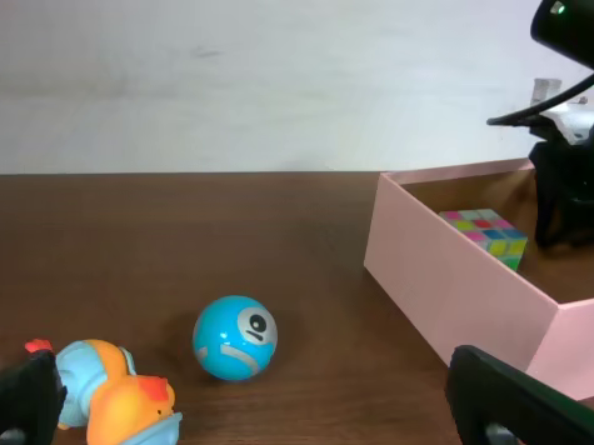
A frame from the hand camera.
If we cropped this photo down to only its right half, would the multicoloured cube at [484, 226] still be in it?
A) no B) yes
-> B) yes
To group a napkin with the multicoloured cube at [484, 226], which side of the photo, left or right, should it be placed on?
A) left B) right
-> B) right
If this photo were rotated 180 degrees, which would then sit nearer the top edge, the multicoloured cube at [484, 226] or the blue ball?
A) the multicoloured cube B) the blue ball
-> B) the blue ball
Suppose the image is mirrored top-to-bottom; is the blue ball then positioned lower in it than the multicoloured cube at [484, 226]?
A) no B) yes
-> A) no
